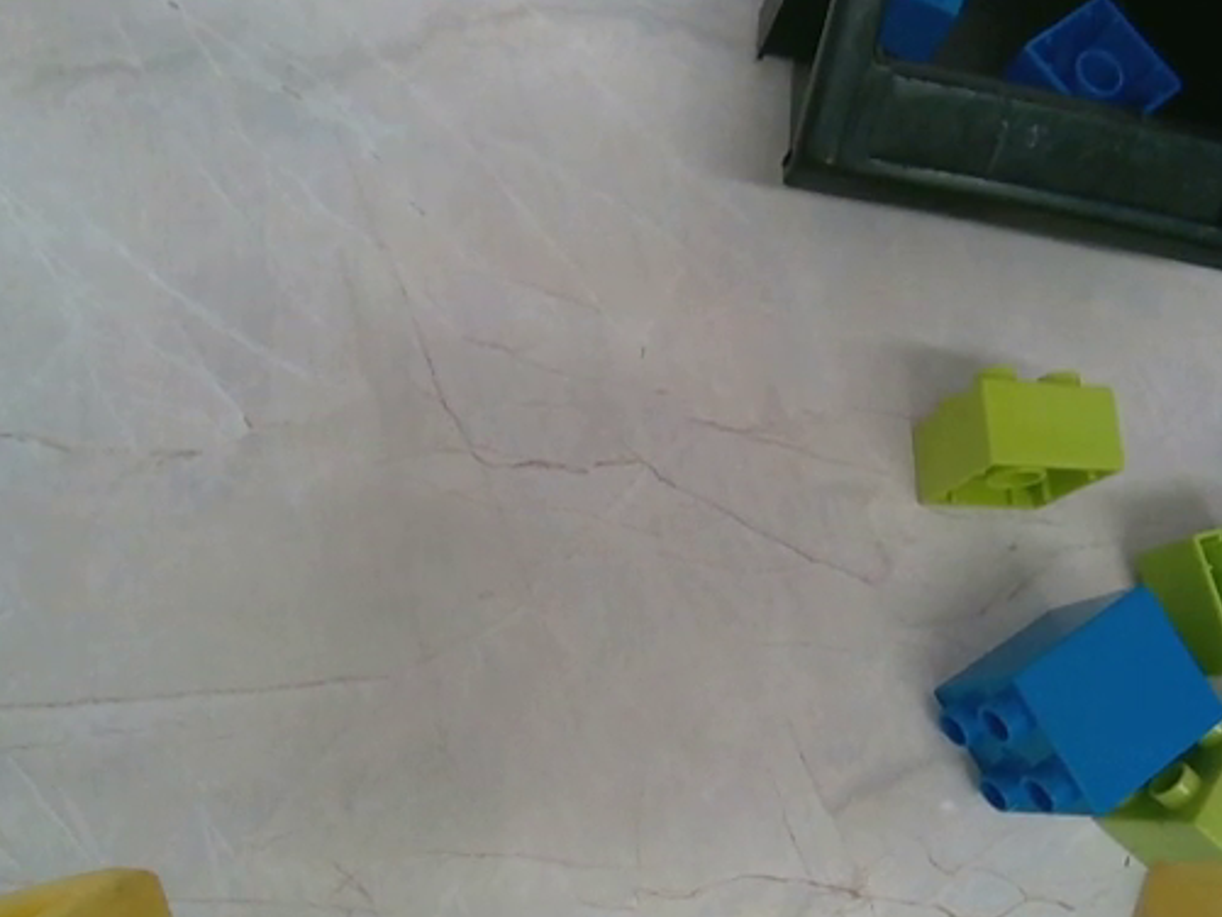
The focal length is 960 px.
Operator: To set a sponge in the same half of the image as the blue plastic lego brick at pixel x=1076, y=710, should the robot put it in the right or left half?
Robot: Right
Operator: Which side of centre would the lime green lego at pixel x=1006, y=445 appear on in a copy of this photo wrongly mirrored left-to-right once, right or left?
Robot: Left
